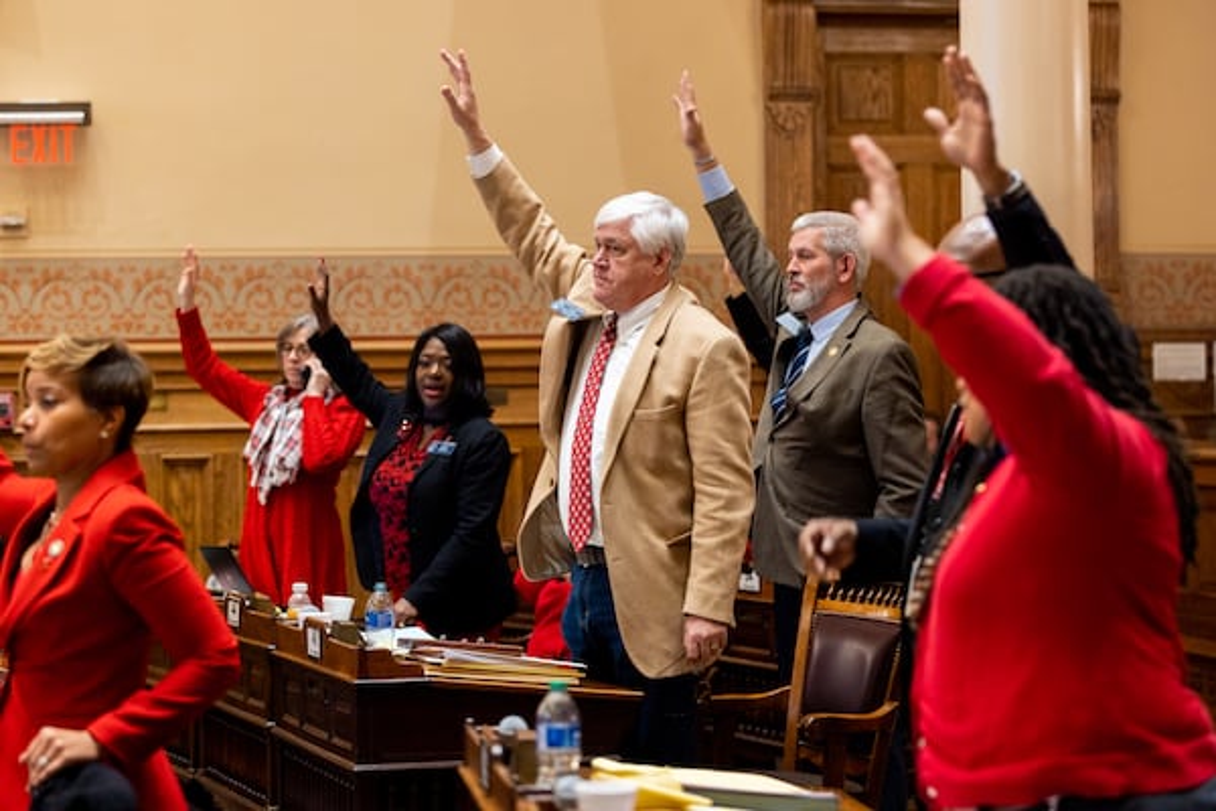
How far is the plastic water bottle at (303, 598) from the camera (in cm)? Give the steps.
Edges: (297, 581), (297, 620)
True size ≈ 10.6 cm
Size in the image = 620 - 581 = 39 px
Focal length ≈ 1860 px
Depth = focal length × true size / size in the image = 1860 × 10.6 / 39 = 505.5 cm
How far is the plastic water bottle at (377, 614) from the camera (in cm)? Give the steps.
Edges: (381, 581), (378, 647)
True size ≈ 17.0 cm
Size in the image = √((381 - 378)² + (647 - 581)²) = 66 px
Depth = focal length × true size / size in the image = 1860 × 17.0 / 66 = 479.1 cm
